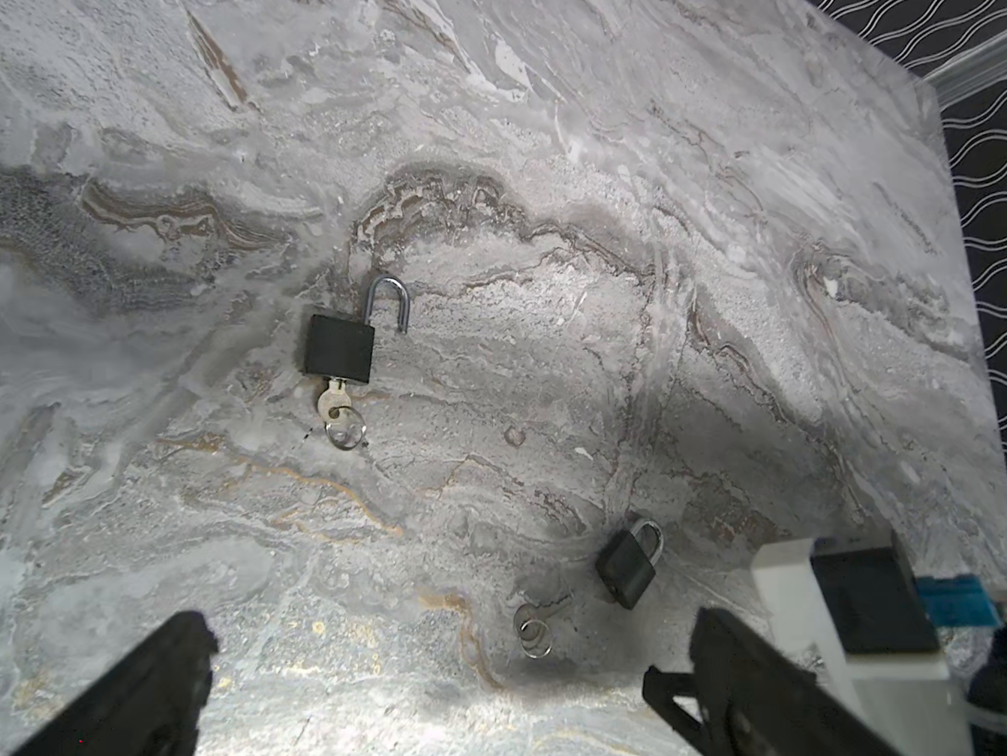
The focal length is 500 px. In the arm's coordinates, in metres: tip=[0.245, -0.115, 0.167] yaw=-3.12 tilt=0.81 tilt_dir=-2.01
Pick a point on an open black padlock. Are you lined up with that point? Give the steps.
Open black padlock: pixel (340, 347)
Spot straight below the gripper: (304, 557)
Offset right in the picture ≈ 0.009 m
Offset up in the picture ≈ 0.092 m
Picture right, in the arm's axes = (cos(yaw), sin(yaw)) = (cos(-3.12), sin(-3.12)) = (-1.000, -0.022)
Picture up, in the arm's axes = (-sin(yaw), cos(yaw)) = (0.022, -1.000)
Move = offset right * picture right + offset up * picture up = 0.009 * (-1.000, -0.022) + 0.092 * (0.022, -1.000) = (-0.007, -0.092) m
Goal = tip + move = (0.245, -0.115) + (-0.007, -0.092) = (0.238, -0.207) m
Distance to move = sqrt((-0.007)^2 + (-0.092)^2) = 0.092 m
Lined up (within 0.02 m)? 0.092 >= 0.02, so no
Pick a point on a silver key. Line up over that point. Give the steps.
Silver key: pixel (332, 404)
Spot straight below the gripper: (304, 557)
Offset right in the picture ≈ 0.008 m
Offset up in the picture ≈ 0.067 m
Picture right, in the arm's axes = (cos(yaw), sin(yaw)) = (cos(-3.12), sin(-3.12)) = (-1.000, -0.022)
Picture up, in the arm's axes = (-sin(yaw), cos(yaw)) = (0.022, -1.000)
Move = offset right * picture right + offset up * picture up = 0.008 * (-1.000, -0.022) + 0.067 * (0.022, -1.000) = (-0.007, -0.067) m
Goal = tip + move = (0.245, -0.115) + (-0.007, -0.067) = (0.238, -0.182) m
Distance to move = sqrt((-0.007)^2 + (-0.067)^2) = 0.067 m
Lined up already (within 0.02 m)? 0.067 >= 0.02, so no
